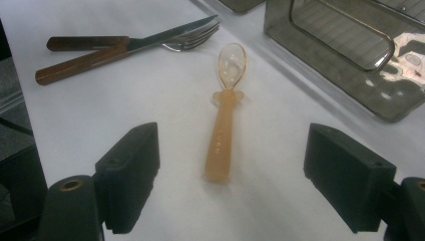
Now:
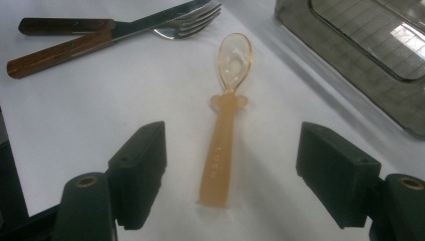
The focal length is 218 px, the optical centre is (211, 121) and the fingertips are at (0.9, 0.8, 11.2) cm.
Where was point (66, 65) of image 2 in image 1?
[88, 73]
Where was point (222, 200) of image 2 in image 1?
[225, 173]
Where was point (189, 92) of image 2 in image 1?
[194, 92]
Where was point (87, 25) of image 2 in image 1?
[106, 41]
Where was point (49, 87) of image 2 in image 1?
[71, 91]
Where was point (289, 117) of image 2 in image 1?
[280, 109]
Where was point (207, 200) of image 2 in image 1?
[212, 174]
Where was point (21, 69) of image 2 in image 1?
[48, 77]
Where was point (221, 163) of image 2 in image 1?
[223, 142]
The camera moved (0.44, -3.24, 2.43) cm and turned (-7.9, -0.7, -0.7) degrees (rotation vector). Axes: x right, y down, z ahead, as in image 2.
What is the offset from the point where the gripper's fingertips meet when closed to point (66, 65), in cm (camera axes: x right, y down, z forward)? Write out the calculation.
Match in image 1: (88, 73)
Lens distortion: small
Corrected for the turn = (88, 73) rotated by (7.9, 0.7, 0.7) degrees = (87, 39)
Shift in y = 39 − 65 = -26 px
Pixels from centre = 39 − 121 = -82 px
Depth = (focal length × move down − pixels from centre × move ahead) / shift = (218 × (-3.24) − (-82) × 2.43) / (-26) = (-706.32 − (-199.26)) / (-26) = -507.06 / (-26) = 19.5 cm
Right of the camera = (x − centre x) × depth / focal length = (66 − 211) × 19.5 / 218 = -13.0 cm
Down from the camera = (y − centre y) × depth / focal length = (65 − 121) × 19.5 / 218 = -5.0 cm
Offset = (right, down, depth) − fingertips = (-13.0, -5.0, 19.5) − (0.9, 0.8, 11.2) = (-13.9, -5.8, 8.3) cm
Is that point where the fingertips would close? no
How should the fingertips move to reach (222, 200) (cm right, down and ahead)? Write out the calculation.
Match in image 1: (225, 173)
Lens distortion: small
Corrected for the turn = (225, 173) rotated by (7.9, 0.7, 0.7) degrees = (227, 142)
Shift in y = 142 − 200 = -58 px
Pixels from centre = 142 − 121 = 21 px
Depth = (focal length × move down − pixels from centre × move ahead) / shift = (218 × (-3.24) − 21 × 2.43) / (-58) = (-706.32 − 51.03) / (-58) = -757.35 / (-58) = 13.1 cm
Right of the camera = (x − centre x) × depth / focal length = (222 − 211) × 13.1 / 218 = 0.7 cm
Down from the camera = (y − centre y) × depth / focal length = (200 − 121) × 13.1 / 218 = 4.7 cm
Offset = (right, down, depth) − fingertips = (0.7, 4.7, 13.1) − (0.9, 0.8, 11.2) = (-0.2, 3.9, 1.9) cm
Is that point where the fingertips would close? no
